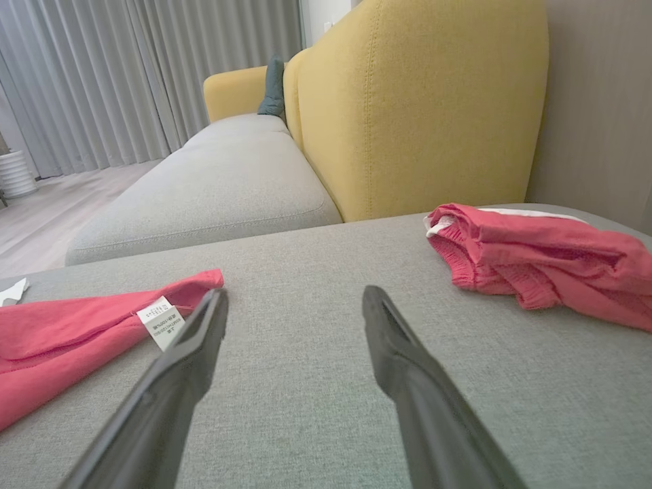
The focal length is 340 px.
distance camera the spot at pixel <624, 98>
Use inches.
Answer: About 18.5in.
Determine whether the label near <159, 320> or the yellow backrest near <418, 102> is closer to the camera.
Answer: Pretty sure it's the label.
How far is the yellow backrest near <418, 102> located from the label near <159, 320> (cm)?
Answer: Looks like 47.5cm.
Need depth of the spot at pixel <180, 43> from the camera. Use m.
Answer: Around 3.251m.
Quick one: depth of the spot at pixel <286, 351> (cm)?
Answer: 23.2cm.
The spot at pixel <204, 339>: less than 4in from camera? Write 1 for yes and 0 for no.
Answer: 1
